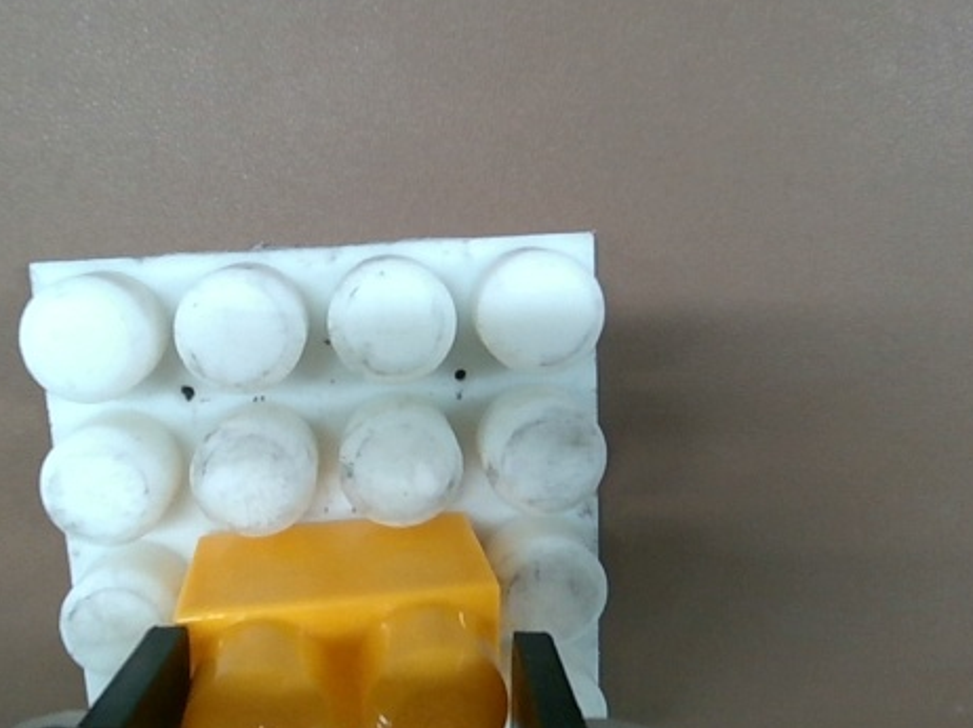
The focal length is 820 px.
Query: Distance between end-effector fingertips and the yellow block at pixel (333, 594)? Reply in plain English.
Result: The yellow block at pixel (333, 594) is located 0.018 meters from the end effector's fingertips.
